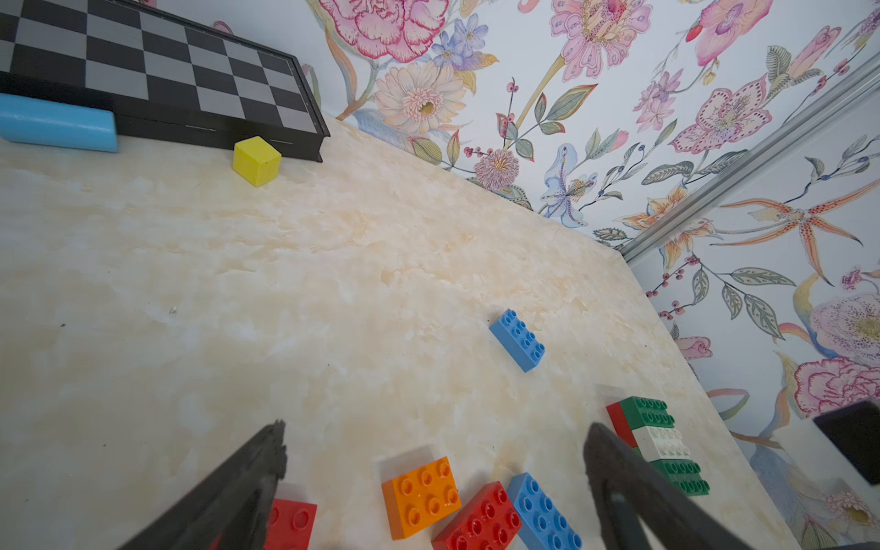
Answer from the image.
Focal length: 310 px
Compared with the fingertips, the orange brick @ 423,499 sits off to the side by 0.3 inches left.
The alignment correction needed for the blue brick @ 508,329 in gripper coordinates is 3.3 inches right and 5.1 inches down.
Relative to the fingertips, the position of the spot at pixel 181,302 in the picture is higher.
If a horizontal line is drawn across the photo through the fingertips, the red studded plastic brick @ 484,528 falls below it.
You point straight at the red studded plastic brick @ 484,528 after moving 1.3 inches right and 6.5 inches down.
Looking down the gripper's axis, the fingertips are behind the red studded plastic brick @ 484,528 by 2.2 inches.
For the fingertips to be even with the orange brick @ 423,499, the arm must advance 2.3 inches.
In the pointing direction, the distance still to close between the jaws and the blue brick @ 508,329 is 8.9 inches.
